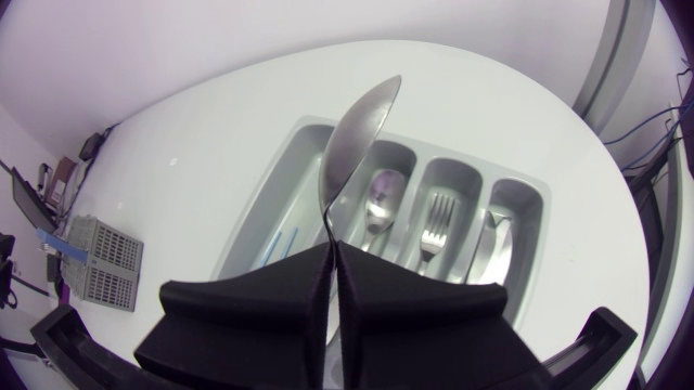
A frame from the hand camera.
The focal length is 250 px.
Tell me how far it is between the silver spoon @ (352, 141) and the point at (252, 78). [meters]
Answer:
0.482 m.
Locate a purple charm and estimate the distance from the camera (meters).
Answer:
I can't spot any purple charm.
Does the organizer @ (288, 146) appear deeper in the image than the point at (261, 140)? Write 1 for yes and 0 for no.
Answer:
0
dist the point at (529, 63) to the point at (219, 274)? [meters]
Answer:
0.713 m.
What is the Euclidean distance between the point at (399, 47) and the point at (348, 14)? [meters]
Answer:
0.126 m.
